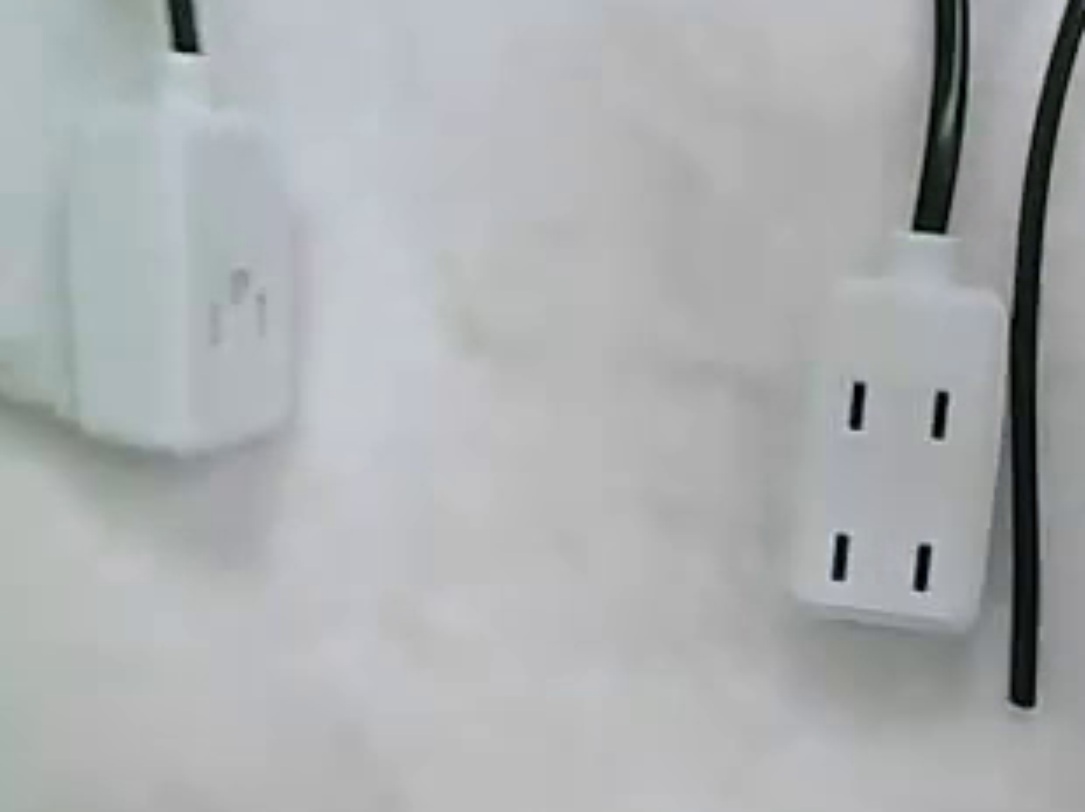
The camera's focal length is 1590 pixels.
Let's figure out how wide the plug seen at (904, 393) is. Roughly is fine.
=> Around 3 cm.
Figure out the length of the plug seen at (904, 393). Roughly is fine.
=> Around 5 cm.
